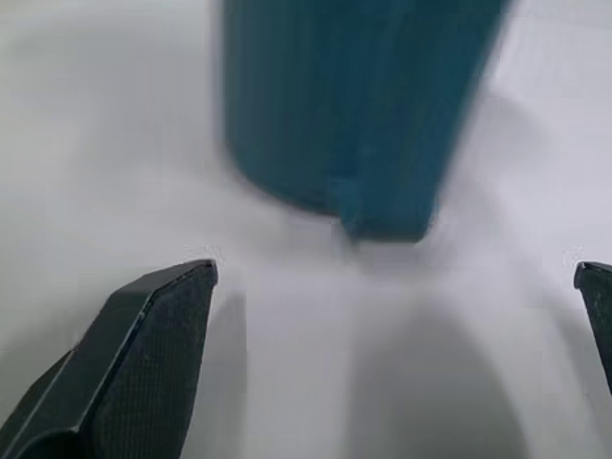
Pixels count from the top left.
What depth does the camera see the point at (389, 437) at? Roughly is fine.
Approximately 0.10 meters.

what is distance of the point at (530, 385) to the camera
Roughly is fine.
Approximately 0.11 meters.

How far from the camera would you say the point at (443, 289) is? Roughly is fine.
Approximately 0.13 meters.

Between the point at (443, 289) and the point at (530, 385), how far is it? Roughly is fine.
Approximately 0.03 meters.

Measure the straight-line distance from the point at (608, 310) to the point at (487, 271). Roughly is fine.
Approximately 0.05 meters.

